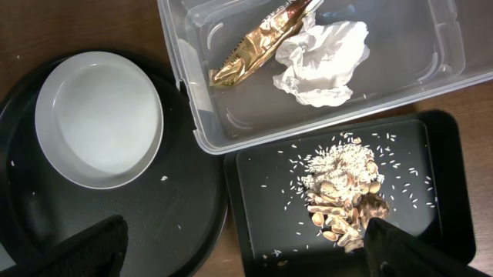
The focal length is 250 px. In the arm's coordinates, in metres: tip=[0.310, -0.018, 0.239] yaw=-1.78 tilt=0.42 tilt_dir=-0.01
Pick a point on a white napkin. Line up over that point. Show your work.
White napkin: at (322, 53)
Where the gripper would land: (260, 161)
Gap right in the picture ≈ 0.068 m
Gap up in the picture ≈ 0.126 m
Picture right, in the arm's axes = (cos(yaw), sin(yaw)) = (cos(-1.78), sin(-1.78)) = (-0.208, -0.978)
Picture up, in the arm's axes = (-sin(yaw), cos(yaw)) = (0.978, -0.208)
Move = gap right * picture right + gap up * picture up = 0.068 * (-0.208, -0.978) + 0.126 * (0.978, -0.208) = (0.109, -0.093) m
Target = tip + move = (0.310, -0.018) + (0.109, -0.093) = (0.419, -0.111) m
Length of the move = sqrt(0.109^2 + (-0.093)^2) = 0.143 m
Already lined up (within 0.02 m)? 0.143 >= 0.02, so no
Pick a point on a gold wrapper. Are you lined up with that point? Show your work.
Gold wrapper: at (281, 24)
Where the gripper would land: (260, 161)
Gap right in the picture ≈ 0.024 m
Gap up in the picture ≈ 0.170 m
Picture right, in the arm's axes = (cos(yaw), sin(yaw)) = (cos(-1.78), sin(-1.78)) = (-0.208, -0.978)
Picture up, in the arm's axes = (-sin(yaw), cos(yaw)) = (0.978, -0.208)
Move = gap right * picture right + gap up * picture up = 0.024 * (-0.208, -0.978) + 0.170 * (0.978, -0.208) = (0.161, -0.059) m
Target = tip + move = (0.310, -0.018) + (0.161, -0.059) = (0.471, -0.077) m
Length of the move = sqrt(0.161^2 + (-0.059)^2) = 0.171 m
Lined up (within 0.02 m)? 0.171 >= 0.02, so no
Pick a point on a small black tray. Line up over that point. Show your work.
Small black tray: at (425, 147)
Where the gripper would land: (260, 161)
Gap right in the picture ≈ 0.210 m
Gap up in the picture ≈ 0.021 m
Picture right, in the arm's axes = (cos(yaw), sin(yaw)) = (cos(-1.78), sin(-1.78)) = (-0.208, -0.978)
Picture up, in the arm's axes = (-sin(yaw), cos(yaw)) = (0.978, -0.208)
Move = gap right * picture right + gap up * picture up = 0.210 * (-0.208, -0.978) + 0.021 * (0.978, -0.208) = (-0.023, -0.210) m
Target = tip + move = (0.310, -0.018) + (-0.023, -0.210) = (0.287, -0.228) m
Length of the move = sqrt((-0.023)^2 + (-0.210)^2) = 0.211 m
Already lined up (within 0.02 m)? 0.211 >= 0.02, so no
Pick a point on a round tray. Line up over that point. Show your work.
Round tray: at (172, 208)
Where the gripper would land: (260, 161)
Gap right in the picture ≈ -0.125 m
Gap up in the picture ≈ -0.070 m
Picture right, in the arm's axes = (cos(yaw), sin(yaw)) = (cos(-1.78), sin(-1.78)) = (-0.208, -0.978)
Picture up, in the arm's axes = (-sin(yaw), cos(yaw)) = (0.978, -0.208)
Move = gap right * picture right + gap up * picture up = -0.125 * (-0.208, -0.978) + (-0.070) * (0.978, -0.208) = (-0.042, 0.137) m
Target = tip + move = (0.310, -0.018) + (-0.042, 0.137) = (0.268, 0.119) m
Length of the move = sqrt((-0.042)^2 + 0.137^2) = 0.143 m
Already lined up (within 0.02 m)? 0.143 >= 0.02, so no
